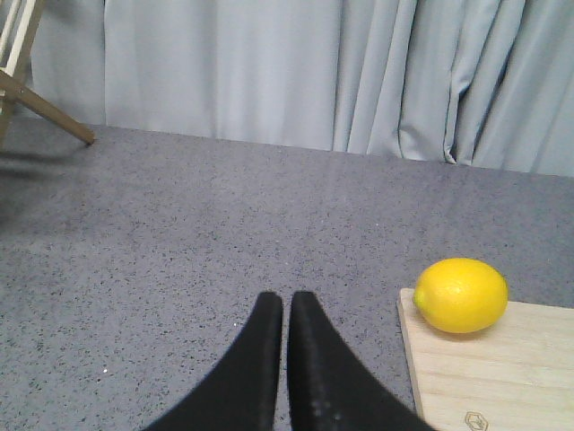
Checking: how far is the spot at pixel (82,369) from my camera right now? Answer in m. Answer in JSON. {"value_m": 0.37}
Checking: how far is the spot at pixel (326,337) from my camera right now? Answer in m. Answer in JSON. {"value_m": 0.09}
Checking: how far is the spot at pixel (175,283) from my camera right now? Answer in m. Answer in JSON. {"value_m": 0.46}
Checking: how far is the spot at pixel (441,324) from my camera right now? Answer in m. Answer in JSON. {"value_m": 0.39}
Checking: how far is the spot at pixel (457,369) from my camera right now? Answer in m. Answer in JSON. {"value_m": 0.38}
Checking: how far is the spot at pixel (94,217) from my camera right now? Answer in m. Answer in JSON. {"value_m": 0.53}
